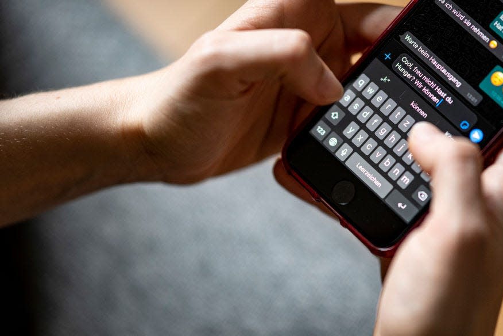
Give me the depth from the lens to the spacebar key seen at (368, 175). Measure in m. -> 0.399 m.
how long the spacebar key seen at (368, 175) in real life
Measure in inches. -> 0.9 in.
